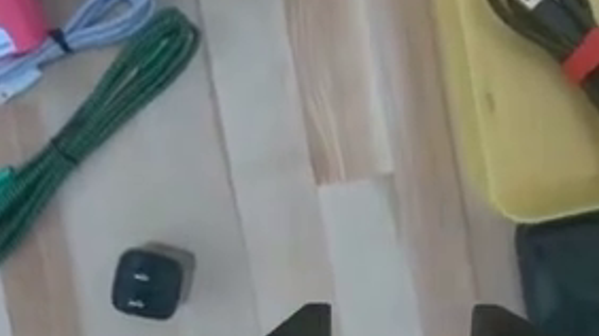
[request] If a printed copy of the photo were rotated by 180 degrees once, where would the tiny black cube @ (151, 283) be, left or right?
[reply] Right
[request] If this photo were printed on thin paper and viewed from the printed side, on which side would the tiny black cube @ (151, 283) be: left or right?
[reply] Left
